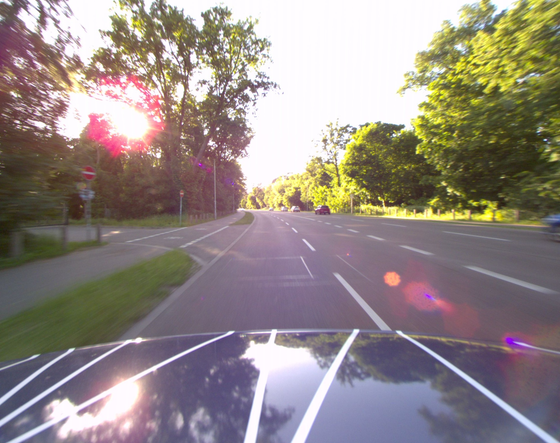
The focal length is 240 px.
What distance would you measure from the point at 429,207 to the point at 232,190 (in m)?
36.3

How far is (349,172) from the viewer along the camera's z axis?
3309 centimetres

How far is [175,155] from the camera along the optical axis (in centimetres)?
2655

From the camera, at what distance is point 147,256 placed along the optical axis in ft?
27.8

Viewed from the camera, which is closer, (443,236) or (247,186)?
(443,236)

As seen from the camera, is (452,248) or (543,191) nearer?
(452,248)

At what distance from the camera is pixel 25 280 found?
18.5 feet

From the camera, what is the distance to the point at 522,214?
53.6 feet

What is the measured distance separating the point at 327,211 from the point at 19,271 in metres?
33.1

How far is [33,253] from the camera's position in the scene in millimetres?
8148

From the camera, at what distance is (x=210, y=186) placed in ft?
128

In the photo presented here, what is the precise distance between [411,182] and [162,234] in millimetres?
31364

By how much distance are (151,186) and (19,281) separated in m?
22.1

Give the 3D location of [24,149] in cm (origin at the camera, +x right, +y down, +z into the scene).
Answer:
(-824, -233, 751)

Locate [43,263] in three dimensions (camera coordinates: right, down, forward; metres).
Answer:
(-7.11, 1.26, 7.18)

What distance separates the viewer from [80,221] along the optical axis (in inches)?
896

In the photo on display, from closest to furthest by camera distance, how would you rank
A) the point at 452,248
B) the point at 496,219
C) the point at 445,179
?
the point at 452,248, the point at 496,219, the point at 445,179

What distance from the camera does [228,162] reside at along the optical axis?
48.0 m

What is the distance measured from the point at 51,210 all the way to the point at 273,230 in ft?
39.8

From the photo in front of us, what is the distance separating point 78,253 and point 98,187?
21.4m

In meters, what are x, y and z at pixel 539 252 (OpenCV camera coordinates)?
(7.47, 0.88, 7.23)

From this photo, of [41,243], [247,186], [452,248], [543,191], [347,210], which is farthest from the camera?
[247,186]

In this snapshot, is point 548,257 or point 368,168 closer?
point 548,257
